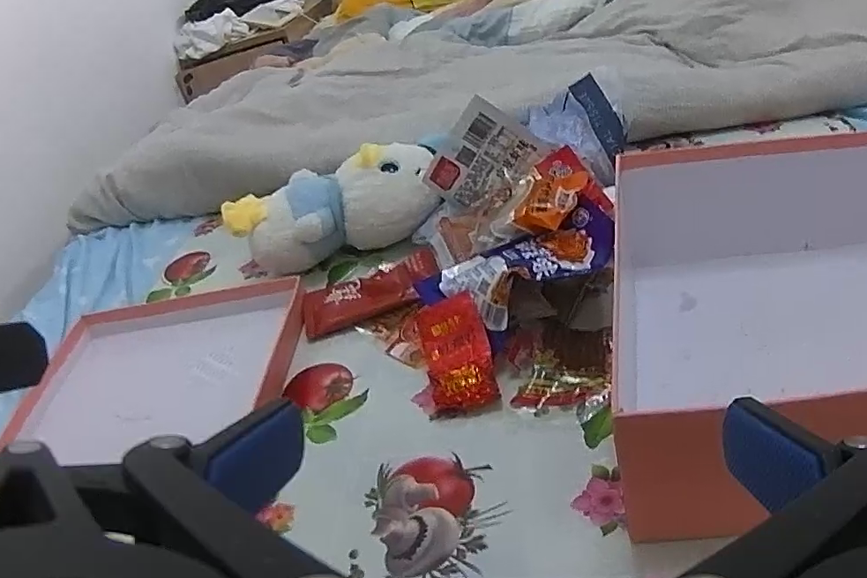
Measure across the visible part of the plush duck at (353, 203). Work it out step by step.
True span ≈ 20.4 cm
Edge pixels: (250, 246), (422, 176)
Span in pixels = √((422 − 250)² + (246 − 176)²) = 186 px
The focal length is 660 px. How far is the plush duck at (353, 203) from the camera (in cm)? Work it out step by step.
Distance = focal length × true span ÷ span in pixels = 660 × 20.4 ÷ 186 = 72.4 cm
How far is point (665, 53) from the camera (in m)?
0.941
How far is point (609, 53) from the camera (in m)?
0.956
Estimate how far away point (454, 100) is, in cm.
85.8
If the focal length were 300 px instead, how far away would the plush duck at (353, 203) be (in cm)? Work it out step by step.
Distance = focal length × true span ÷ span in pixels = 300 × 20.4 ÷ 186 = 32.9 cm
